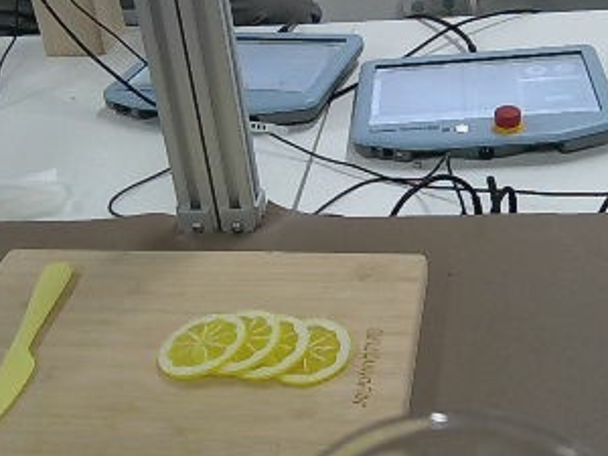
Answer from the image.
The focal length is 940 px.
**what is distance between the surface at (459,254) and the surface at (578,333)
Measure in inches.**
4.7

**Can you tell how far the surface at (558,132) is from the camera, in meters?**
0.985

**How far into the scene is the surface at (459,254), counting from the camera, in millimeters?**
706

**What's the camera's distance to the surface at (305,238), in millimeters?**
733

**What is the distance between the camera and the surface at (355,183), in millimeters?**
1007

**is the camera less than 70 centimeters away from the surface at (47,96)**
No

